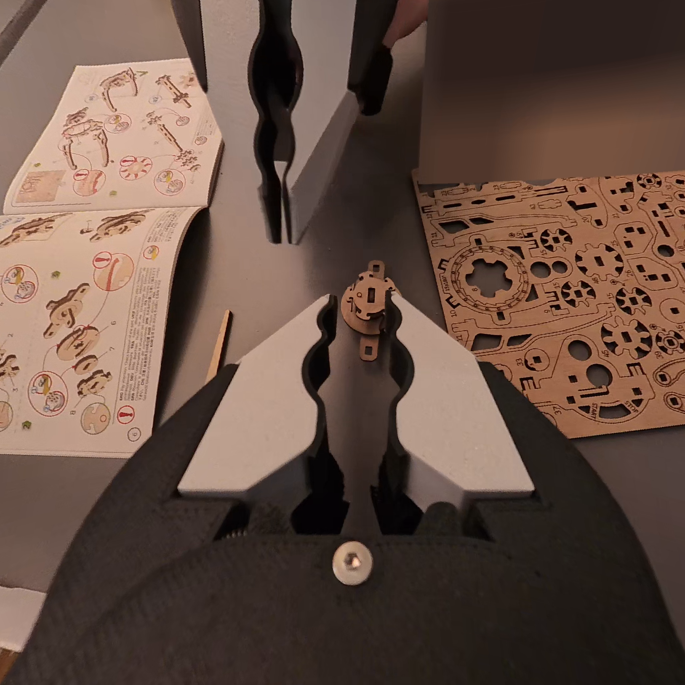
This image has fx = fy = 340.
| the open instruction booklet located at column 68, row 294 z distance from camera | 19.0 cm |
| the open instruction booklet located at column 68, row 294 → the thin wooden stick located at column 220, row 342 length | 8.7 cm |
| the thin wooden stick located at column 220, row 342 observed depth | 18.1 cm |
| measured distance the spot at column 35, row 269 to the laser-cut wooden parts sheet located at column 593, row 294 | 29.7 cm |
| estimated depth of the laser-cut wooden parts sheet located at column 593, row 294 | 16.3 cm |
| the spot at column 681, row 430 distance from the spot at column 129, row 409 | 25.3 cm |
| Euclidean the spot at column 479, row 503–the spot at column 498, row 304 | 12.9 cm |
